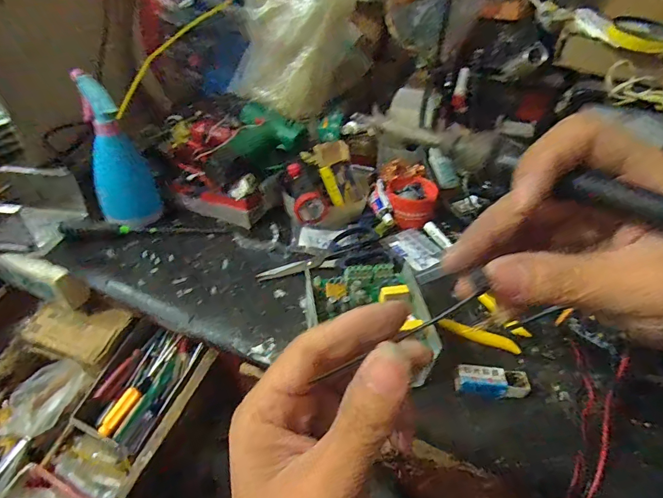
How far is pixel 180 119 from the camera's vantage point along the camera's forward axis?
71.6 centimetres

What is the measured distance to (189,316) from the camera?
47.2 centimetres

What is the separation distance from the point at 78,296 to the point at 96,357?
0.283ft

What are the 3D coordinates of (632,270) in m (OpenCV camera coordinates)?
(0.115, 0.008, 0.152)

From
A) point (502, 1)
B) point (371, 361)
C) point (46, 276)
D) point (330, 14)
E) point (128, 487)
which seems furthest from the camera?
point (502, 1)

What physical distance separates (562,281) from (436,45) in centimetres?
69.2

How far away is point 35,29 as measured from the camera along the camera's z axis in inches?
23.87

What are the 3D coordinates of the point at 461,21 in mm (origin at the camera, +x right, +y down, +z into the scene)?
(230, -403, 711)

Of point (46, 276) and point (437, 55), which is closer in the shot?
point (46, 276)

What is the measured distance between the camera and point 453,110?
2.508 feet

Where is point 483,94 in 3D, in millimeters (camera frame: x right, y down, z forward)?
(286, -291, 754)

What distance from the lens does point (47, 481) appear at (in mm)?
440

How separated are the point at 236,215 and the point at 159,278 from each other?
141 millimetres

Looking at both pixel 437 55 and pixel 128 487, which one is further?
pixel 437 55

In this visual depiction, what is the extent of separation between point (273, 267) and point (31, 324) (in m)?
0.359

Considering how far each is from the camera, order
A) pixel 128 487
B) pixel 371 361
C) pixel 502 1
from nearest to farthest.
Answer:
pixel 371 361, pixel 128 487, pixel 502 1

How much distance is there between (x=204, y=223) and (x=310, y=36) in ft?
1.116

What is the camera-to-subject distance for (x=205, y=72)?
2.469 ft

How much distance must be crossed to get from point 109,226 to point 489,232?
1.845 feet

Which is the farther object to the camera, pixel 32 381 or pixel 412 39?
pixel 412 39

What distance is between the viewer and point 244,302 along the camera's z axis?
483 millimetres

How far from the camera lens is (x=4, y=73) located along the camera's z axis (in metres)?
0.566

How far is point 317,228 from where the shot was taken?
0.577m
